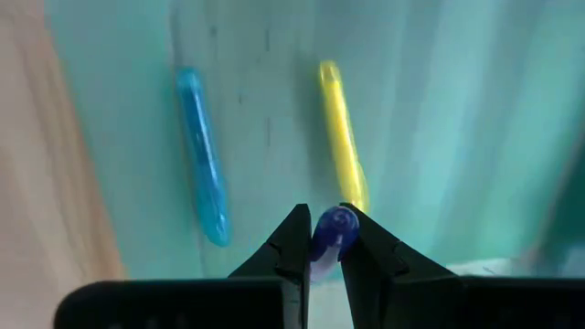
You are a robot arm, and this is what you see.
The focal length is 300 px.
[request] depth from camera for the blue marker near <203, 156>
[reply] Approximately 14cm
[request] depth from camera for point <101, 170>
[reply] Approximately 14cm
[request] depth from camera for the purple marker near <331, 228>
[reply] Approximately 8cm
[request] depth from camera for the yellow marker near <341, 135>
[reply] Approximately 15cm
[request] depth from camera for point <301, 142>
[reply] Approximately 15cm
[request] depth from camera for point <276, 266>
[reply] Approximately 6cm
